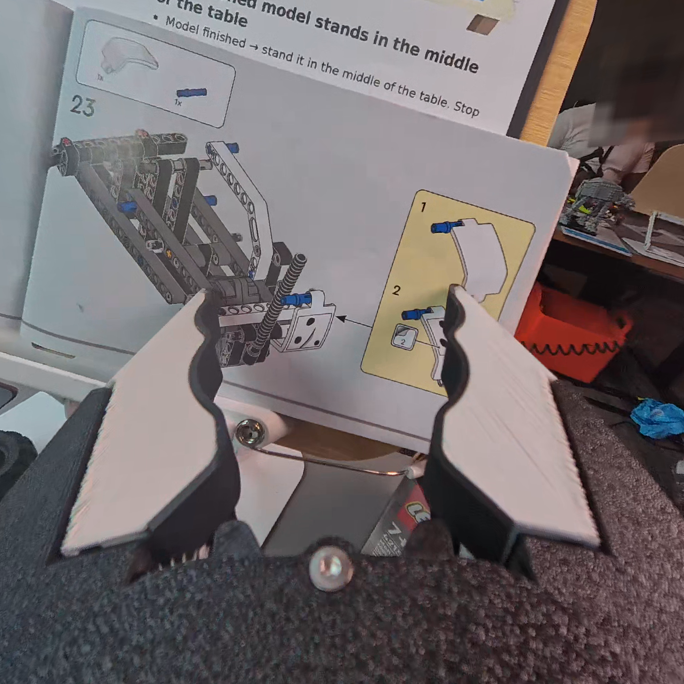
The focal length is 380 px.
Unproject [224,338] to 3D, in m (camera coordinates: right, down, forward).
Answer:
(-0.047, -0.002, 0.150)

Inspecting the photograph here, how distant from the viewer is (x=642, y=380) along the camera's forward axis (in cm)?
195.9

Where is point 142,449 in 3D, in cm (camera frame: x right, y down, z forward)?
(-3.8, 2.0, 7.3)

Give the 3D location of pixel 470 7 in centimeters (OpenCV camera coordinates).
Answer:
(4.5, -11.8, 12.8)

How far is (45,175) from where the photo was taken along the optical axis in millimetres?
141

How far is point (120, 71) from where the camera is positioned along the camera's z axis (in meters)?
0.13

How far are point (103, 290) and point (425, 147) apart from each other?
5.32 inches

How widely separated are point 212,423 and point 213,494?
0.047 feet

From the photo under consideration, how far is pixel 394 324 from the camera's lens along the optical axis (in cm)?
14.9

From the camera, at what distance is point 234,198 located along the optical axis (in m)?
0.14

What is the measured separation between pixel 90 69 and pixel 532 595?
0.642 feet

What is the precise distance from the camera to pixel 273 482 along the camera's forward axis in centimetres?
30.9

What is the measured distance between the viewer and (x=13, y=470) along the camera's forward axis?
0.24m

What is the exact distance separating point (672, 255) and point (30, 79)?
68.70 inches

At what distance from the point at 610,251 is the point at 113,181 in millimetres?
1487

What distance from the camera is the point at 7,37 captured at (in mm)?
130

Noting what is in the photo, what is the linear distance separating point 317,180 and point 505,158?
0.07 metres

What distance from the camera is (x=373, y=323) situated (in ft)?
0.49
